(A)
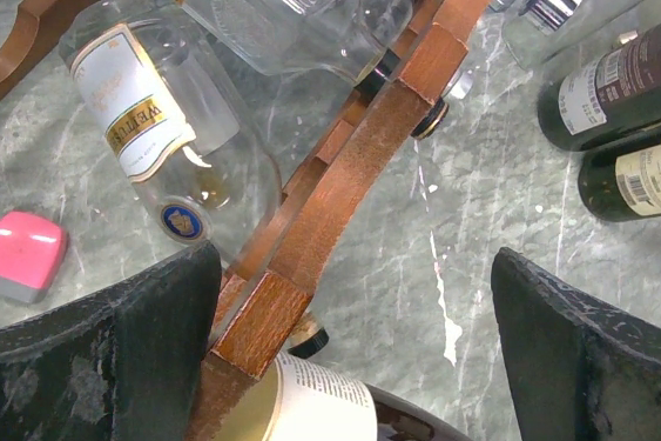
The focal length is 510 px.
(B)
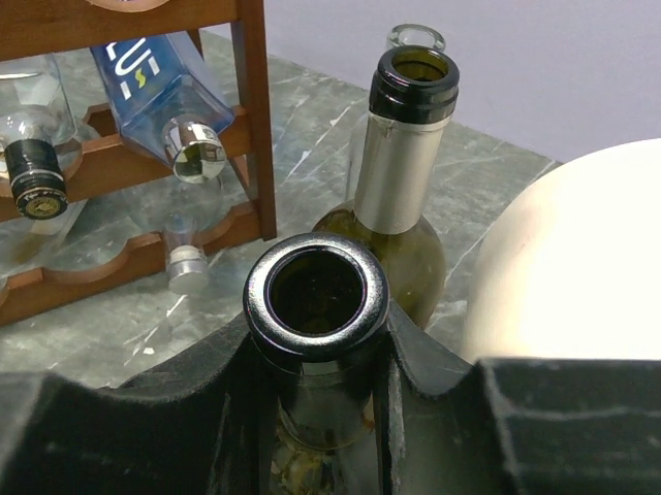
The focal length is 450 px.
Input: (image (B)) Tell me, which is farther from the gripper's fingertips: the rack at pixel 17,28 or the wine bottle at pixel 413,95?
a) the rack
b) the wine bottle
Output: a)
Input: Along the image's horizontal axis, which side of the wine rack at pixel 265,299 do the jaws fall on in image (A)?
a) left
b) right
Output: b)
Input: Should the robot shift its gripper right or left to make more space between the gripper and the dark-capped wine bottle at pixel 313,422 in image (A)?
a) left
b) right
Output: b)
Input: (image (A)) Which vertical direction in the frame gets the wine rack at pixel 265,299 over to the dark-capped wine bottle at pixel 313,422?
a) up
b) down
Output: b)
